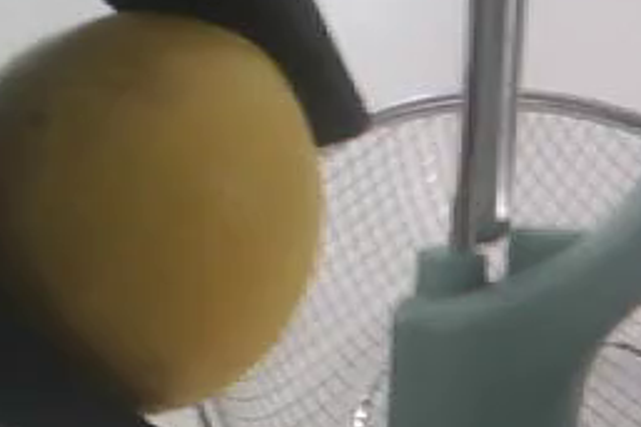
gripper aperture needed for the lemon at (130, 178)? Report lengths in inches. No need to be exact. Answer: roughly 2in
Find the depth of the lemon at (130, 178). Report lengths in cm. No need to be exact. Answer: roughly 16cm
